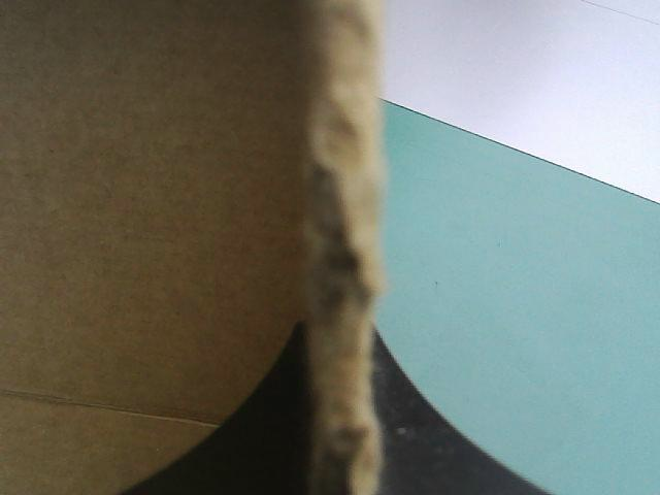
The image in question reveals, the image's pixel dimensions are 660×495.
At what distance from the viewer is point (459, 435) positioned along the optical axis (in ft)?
0.242

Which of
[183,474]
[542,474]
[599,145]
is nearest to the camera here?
[183,474]

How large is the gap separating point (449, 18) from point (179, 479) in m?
0.738

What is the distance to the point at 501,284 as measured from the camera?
1.769 feet

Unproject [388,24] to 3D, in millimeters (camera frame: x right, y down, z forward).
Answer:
(82, -275, 707)

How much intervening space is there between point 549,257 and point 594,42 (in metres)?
0.329

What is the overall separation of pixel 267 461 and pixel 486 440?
1.481 feet

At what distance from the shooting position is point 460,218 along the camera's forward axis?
58.1 cm

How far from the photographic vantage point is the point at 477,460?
0.068 meters

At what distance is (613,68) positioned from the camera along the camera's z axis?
682 millimetres

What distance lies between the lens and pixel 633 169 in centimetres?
61.8

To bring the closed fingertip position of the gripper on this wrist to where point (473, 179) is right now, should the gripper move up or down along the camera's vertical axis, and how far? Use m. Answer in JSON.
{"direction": "up", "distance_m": 0.084}

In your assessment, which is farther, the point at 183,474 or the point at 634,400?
the point at 634,400

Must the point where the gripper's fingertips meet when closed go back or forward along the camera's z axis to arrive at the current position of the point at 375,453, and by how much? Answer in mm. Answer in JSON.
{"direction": "back", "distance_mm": 54}

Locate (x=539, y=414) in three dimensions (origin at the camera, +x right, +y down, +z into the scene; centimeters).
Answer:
(19.3, 17.5, 47.2)

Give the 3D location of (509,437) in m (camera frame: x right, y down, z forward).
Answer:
(0.162, 0.192, 0.461)

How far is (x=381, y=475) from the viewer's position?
64 mm

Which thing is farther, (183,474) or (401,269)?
(401,269)

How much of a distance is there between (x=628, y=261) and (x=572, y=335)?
0.117 meters

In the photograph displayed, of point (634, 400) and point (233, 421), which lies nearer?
point (233, 421)

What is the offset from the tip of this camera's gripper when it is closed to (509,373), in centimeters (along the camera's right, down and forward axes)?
(17.2, 11.2, 36.8)

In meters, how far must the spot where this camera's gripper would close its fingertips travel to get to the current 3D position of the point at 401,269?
0.430

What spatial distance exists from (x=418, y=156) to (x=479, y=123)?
0.318ft

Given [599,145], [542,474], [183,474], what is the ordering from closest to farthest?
[183,474], [542,474], [599,145]

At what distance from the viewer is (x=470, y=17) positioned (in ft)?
2.304

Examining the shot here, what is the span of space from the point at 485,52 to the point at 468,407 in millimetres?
464

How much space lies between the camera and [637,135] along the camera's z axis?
64.2 cm
